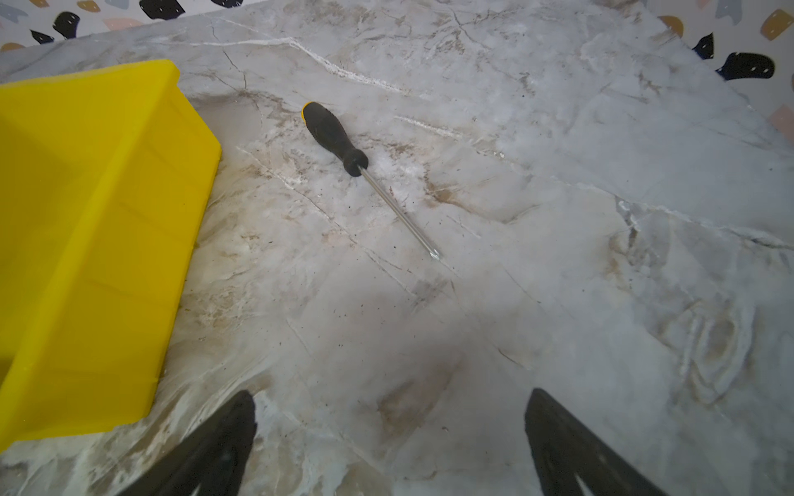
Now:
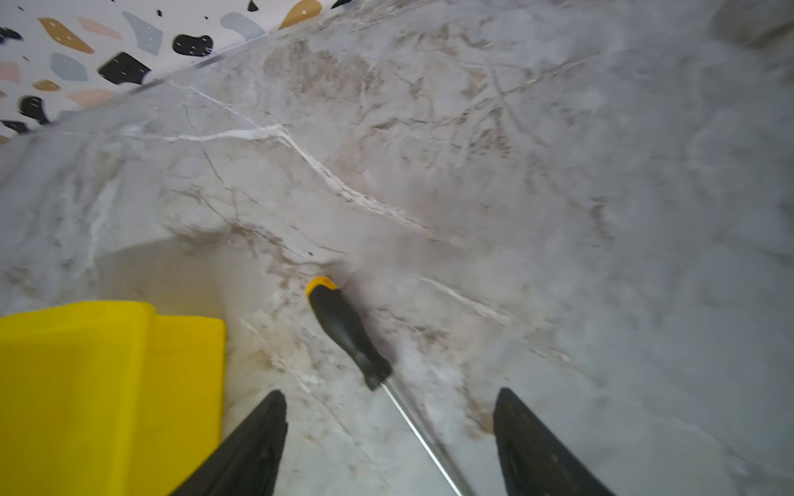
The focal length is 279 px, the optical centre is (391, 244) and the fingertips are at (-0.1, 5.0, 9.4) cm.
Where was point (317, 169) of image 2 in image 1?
[319, 60]
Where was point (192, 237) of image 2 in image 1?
[202, 99]
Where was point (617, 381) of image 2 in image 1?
[539, 165]
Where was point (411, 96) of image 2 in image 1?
[396, 24]
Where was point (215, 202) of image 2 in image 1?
[228, 79]
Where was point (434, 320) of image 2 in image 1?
[403, 139]
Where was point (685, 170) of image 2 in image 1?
[579, 60]
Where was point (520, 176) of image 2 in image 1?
[471, 63]
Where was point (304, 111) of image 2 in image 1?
[312, 31]
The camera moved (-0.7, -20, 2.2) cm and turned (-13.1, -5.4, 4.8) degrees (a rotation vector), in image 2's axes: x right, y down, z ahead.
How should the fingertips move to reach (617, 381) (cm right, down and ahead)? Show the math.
In image 1: (539, 165)
Lens distortion: small
Without the rotation = (539, 165) rotated by (13.1, 5.4, -4.8) degrees = (582, 66)
Disparity in y = 66 - 381 = -315 px
Pixels from centre = 66 - 244 = -178 px
Depth = (focal length · move down - pixels from centre · move ahead) / disparity = (279 · (-20) - (-178) · 2.2) / (-315) = (-5580 - (-391.6)) / (-315) = -5188.4 / (-315) = 16.5 cm
Right of the camera ≈ 13.4 cm
Down from the camera ≈ 7.6 cm
Offset = (right, down, depth) - fingertips = (13.4, 7.6, 16.5) - (-0.1, 5.0, 9.4) = (13.5, 2.6, 7.1) cm
Between the fingers? no
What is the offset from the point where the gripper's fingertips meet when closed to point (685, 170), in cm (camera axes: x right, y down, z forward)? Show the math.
In image 1: (579, 60)
Lens distortion: small
Without the rotation = (579, 60) rotated by (13.1, 5.4, -4.8) degrees = (647, -96)
Disparity in y = -96 - 170 = -266 px
Pixels from centre = -96 - 244 = -340 px
Depth = (focal length · move down - pixels from centre · move ahead) / disparity = (279 · (-20) - (-340) · 2.2) / (-266) = (-5580 - (-748)) / (-266) = -4832 / (-266) = 18.2 cm
Right of the camera ≈ 19.3 cm
Down from the camera ≈ -4.5 cm
Offset = (right, down, depth) - fingertips = (19.3, -4.5, 18.2) - (-0.1, 5.0, 9.4) = (19.4, -9.5, 8.8) cm
Between the fingers? no
